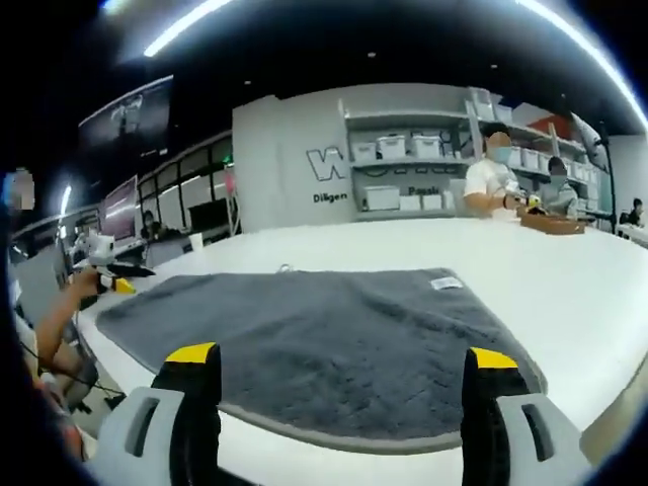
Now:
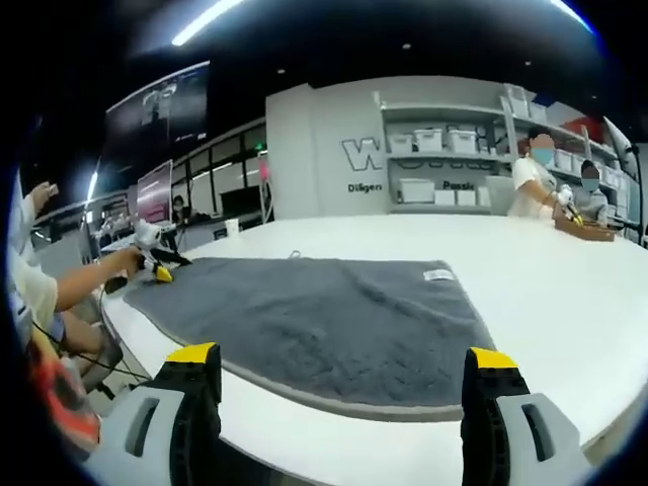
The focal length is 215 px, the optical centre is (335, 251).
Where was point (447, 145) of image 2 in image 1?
[410, 151]
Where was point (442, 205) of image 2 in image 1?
[408, 210]
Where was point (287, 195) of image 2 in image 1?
[253, 208]
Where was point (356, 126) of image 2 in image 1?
[321, 135]
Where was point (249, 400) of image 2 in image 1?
hidden
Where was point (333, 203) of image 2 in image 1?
[299, 213]
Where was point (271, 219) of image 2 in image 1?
[239, 232]
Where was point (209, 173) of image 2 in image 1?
[177, 187]
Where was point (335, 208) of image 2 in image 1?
[301, 218]
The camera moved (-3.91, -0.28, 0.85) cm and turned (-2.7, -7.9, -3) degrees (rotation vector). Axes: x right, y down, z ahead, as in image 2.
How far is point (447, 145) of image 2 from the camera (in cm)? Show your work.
Match in image 1: (410, 151)
Lens distortion: too large to triangulate
Depth by eye ≈ 196.9 cm
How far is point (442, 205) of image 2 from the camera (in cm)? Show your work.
Match in image 1: (408, 210)
Lens distortion: too large to triangulate
Depth by eye ≈ 214.3 cm
